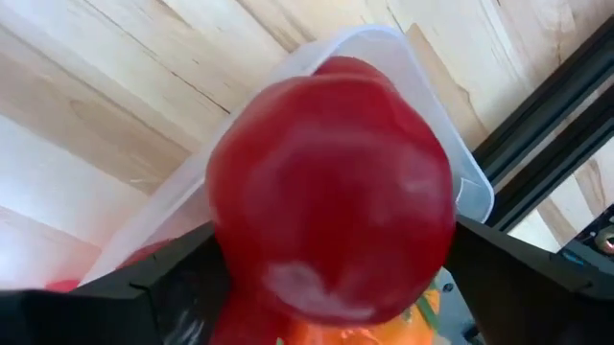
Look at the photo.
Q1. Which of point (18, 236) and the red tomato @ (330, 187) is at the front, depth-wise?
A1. I'd say the red tomato @ (330, 187).

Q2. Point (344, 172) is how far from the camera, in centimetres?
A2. Somewhere near 7.1 cm.

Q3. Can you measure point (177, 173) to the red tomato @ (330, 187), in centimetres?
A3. About 12.9 cm apart.

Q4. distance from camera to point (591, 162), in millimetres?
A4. I'd estimate 280 mm.

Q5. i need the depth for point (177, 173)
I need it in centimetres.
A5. Estimated at 17.3 cm.

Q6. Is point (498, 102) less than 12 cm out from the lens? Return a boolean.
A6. false

